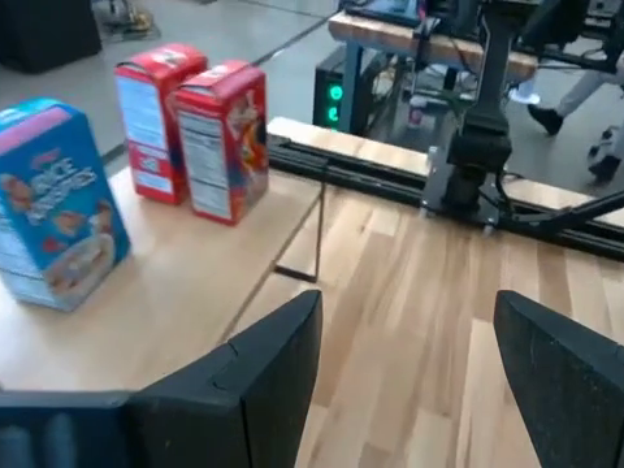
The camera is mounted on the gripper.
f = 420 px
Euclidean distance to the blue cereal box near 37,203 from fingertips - 0.258 m
